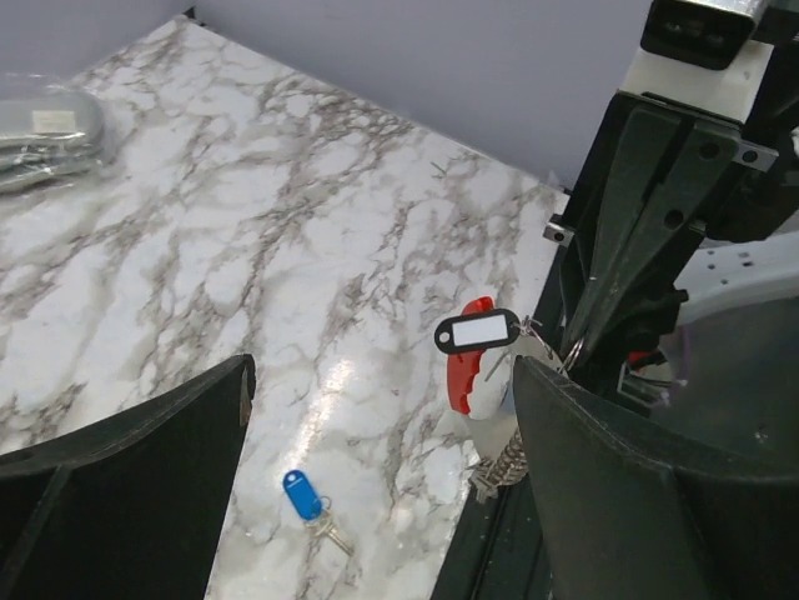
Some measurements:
If the camera stays put, does the white label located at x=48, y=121 need to go right or left to end up horizontally centred? -> right
For grasp planning: is the width of the dark white-faced tag less than 3.8 cm? (Y/N) -> Y
right or left: where does the white label have to go to get to the dark white-faced tag? -> right
From where the camera sits, is the white label closer or farther than the dark white-faced tag? -> farther
To get the silver key to the dark white-faced tag, which way does it have to go in the frame: down or up? -> up
